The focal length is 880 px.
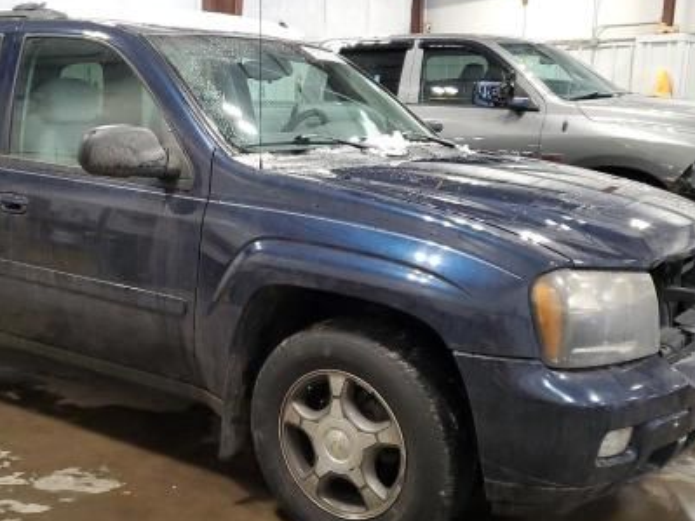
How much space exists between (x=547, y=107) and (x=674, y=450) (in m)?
4.37

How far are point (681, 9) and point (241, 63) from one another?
535 inches

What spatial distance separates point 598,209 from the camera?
9.42 ft

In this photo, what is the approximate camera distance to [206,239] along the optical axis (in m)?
2.95

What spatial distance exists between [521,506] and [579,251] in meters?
0.75

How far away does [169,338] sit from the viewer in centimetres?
309

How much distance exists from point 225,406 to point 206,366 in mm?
160

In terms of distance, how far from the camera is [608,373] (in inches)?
97.5

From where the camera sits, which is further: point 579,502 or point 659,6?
point 659,6

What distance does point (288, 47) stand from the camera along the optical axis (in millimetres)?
3929

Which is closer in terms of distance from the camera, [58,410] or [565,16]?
[58,410]

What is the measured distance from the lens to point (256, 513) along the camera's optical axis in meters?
3.08

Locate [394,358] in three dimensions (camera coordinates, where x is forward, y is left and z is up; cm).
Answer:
(260, -14, -29)

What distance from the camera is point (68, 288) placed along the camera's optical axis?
3.32 meters

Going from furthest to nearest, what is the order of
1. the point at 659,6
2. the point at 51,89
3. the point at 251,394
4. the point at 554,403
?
the point at 659,6 > the point at 51,89 > the point at 251,394 > the point at 554,403

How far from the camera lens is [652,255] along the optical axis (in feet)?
8.85

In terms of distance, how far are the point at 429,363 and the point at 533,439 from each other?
0.38m

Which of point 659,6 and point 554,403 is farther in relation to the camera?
point 659,6

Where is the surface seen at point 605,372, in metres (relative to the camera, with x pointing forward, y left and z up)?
(2.48, -0.71, -0.31)

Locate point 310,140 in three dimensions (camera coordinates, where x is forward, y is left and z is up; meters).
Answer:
(3.39, 0.14, 0.46)

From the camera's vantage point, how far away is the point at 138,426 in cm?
389

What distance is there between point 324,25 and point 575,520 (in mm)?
13933

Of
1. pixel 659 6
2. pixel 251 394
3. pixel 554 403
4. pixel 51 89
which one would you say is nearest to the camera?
pixel 554 403
